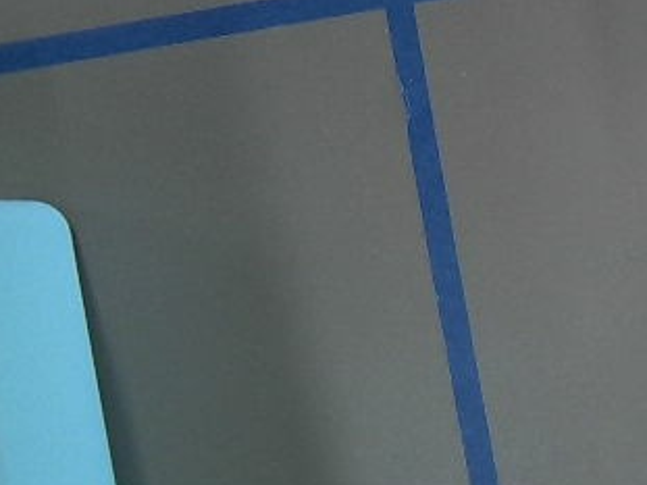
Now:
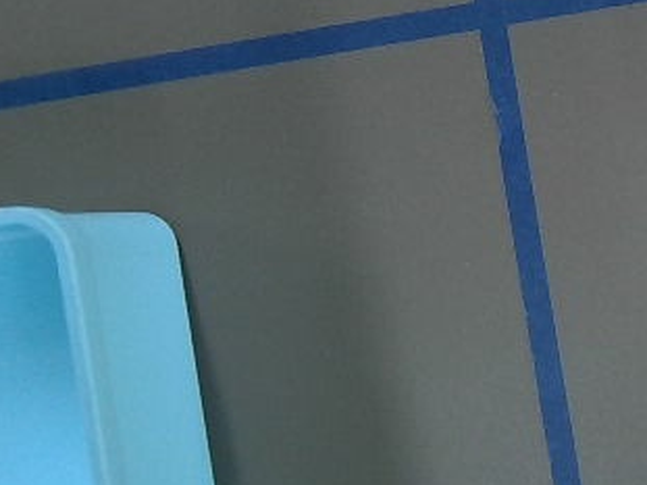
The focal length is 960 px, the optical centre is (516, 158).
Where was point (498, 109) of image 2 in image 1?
[405, 90]
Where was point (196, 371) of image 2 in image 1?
[93, 366]
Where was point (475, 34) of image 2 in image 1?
[381, 12]
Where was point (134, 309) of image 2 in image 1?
[15, 300]
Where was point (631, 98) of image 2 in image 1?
[541, 78]
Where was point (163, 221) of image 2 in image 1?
[55, 210]
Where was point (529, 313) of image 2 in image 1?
[440, 298]
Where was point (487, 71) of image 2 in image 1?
[394, 51]
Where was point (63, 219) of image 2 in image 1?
out of view
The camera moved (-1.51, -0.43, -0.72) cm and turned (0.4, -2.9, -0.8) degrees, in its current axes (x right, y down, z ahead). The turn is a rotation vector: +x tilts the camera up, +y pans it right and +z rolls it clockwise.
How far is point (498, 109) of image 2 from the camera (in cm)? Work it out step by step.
Same point in image 1: (405, 90)
Lens distortion: small
Without the rotation = (405, 90) rotated by (-0.4, 2.9, 0.8) degrees = (455, 96)
Parallax in x = 455 - 498 = -43 px
Pixels from centre = 455 - 516 = -61 px
Depth = (focal length * move right - pixels from centre * move ahead) / parallax = (960 * (-1.51) - (-61) * (-0.72)) / (-43) = (-1449.6 - 43.92) / (-43) = -1493.52 / (-43) = 34.7 cm
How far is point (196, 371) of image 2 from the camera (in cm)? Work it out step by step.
Same point in image 1: (93, 366)
Lens distortion: small
Without the rotation = (93, 366) rotated by (-0.4, 2.9, 0.8) degrees = (146, 363)
Parallax in x = 146 - 196 = -50 px
Pixels from centre = 146 - 516 = -370 px
Depth = (focal length * move right - pixels from centre * move ahead) / parallax = (960 * (-1.51) - (-370) * (-0.72)) / (-50) = (-1449.6 - 266.4) / (-50) = -1716 / (-50) = 34.3 cm
